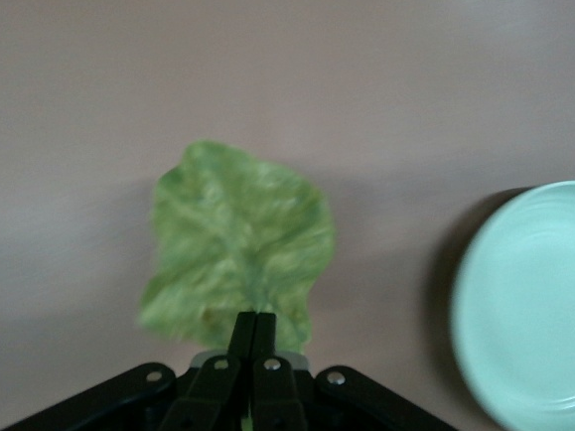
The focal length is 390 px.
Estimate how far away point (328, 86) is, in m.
0.290
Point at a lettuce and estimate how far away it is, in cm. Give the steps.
Position in the image: (244, 228)
Endpoints: (154, 229), (319, 272)
Size in the image = √((319 - 154)² + (272 - 229)²) = 171 px
Physical size ≈ 7.2 cm
Distance from the camera = focal length × physical size / size in the image = 390 × 7.2 / 171 = 16.4 cm
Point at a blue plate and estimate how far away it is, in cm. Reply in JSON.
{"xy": [522, 298], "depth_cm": 29.3}
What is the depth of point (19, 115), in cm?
26.0
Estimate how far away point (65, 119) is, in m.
0.264
